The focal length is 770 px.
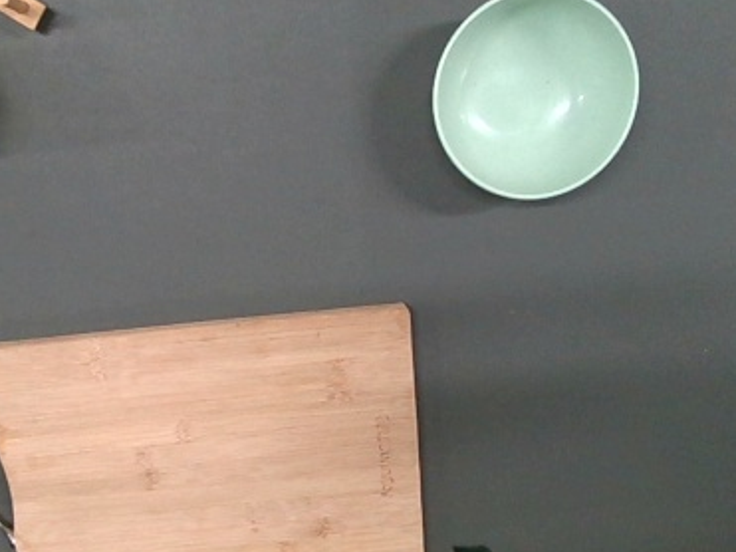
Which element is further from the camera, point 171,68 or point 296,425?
point 296,425

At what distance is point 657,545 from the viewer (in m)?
0.66

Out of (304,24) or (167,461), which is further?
(167,461)

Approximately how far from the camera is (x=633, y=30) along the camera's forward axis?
1.871 feet

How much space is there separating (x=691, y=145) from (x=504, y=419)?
0.802 ft

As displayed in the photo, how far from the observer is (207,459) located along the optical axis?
585mm

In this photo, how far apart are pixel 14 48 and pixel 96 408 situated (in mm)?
268

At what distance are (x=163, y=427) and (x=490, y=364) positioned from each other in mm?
258

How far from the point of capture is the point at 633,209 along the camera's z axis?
596mm

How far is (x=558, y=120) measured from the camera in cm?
56.0

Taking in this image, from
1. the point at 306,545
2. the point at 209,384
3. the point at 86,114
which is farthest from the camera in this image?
the point at 306,545

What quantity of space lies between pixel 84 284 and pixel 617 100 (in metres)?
0.40

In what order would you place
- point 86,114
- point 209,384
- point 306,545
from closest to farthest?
point 86,114 → point 209,384 → point 306,545

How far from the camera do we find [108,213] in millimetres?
550

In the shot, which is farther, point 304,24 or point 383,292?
point 383,292

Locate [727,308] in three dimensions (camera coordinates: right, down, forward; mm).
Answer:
(272, 26, 621)

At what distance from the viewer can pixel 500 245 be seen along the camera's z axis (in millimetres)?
590

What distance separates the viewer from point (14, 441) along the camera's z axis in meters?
0.56

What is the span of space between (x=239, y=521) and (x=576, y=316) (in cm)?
30.7

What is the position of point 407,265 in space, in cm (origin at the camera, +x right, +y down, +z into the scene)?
(2.8, -0.8, 58.5)

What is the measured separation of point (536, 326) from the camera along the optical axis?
60.6 cm

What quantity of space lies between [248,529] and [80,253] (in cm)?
25.4

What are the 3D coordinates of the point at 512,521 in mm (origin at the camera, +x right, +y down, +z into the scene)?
(117, 200, 637)
